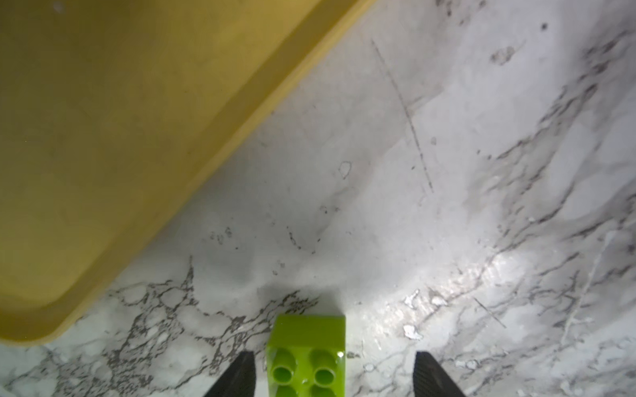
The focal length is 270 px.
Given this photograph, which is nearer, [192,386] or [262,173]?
[262,173]

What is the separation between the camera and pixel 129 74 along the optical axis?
0.092 metres

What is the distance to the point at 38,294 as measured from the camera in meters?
0.120

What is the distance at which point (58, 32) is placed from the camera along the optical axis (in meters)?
0.091

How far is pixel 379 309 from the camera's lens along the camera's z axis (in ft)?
0.354

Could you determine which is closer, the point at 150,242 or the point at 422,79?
the point at 422,79

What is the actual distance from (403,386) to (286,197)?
0.097 metres

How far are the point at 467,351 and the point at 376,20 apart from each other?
12.5 centimetres

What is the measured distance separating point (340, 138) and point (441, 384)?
3.02 inches

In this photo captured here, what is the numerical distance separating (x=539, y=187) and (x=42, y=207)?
0.184 m

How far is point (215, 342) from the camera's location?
120 mm

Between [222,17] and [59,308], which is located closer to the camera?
[222,17]

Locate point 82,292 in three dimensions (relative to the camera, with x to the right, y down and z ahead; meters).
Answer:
(-0.101, 0.038, 0.118)

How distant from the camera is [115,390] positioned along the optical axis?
5.23 inches

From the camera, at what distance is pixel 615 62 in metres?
0.080

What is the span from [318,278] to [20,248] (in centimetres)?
12.1

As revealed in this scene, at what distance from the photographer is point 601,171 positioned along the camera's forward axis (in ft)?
0.288

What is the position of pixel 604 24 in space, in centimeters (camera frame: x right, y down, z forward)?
(8.5, -4.8, 7.8)

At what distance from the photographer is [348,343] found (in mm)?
113

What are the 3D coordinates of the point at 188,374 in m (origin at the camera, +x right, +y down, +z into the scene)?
(-0.061, 0.079, 0.126)

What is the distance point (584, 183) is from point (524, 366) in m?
0.076
